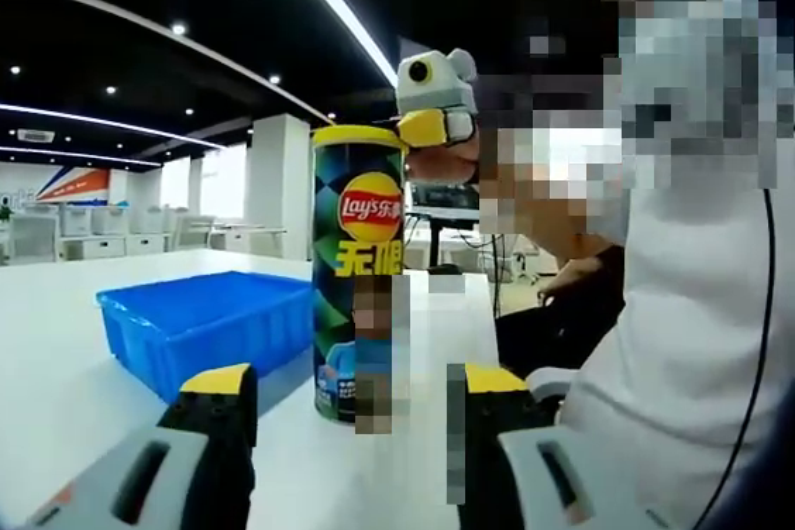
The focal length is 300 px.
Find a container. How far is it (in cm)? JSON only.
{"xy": [358, 206], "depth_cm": 18.1}
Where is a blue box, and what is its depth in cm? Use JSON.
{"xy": [236, 330], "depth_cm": 21.3}
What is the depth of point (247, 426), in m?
0.072
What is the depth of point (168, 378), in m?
0.162
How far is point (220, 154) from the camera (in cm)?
545.3
